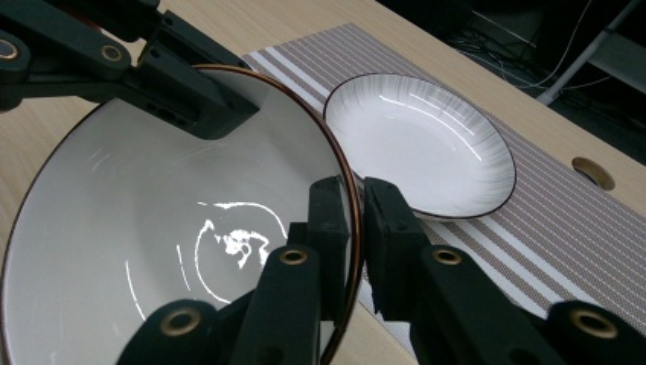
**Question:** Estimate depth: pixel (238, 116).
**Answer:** 106 mm or so.

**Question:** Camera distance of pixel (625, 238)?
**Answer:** Looks like 321 mm.

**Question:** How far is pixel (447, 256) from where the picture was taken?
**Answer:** The depth is 65 mm.

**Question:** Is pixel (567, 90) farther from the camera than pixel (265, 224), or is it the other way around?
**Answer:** Pixel (567, 90), by depth.

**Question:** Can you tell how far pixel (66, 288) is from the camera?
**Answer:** Its depth is about 118 mm.

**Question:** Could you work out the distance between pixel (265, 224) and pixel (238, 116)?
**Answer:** About 49 mm apart.

